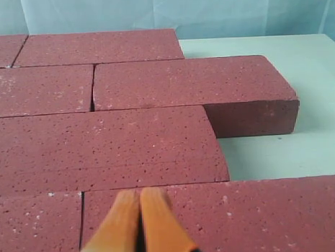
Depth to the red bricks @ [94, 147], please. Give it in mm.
about 335mm

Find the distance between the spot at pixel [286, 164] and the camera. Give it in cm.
about 39.7cm

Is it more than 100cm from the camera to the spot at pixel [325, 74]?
nope

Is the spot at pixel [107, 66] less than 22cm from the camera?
nope

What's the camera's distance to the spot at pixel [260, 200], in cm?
about 28.5cm

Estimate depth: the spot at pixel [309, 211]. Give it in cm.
about 27.9cm

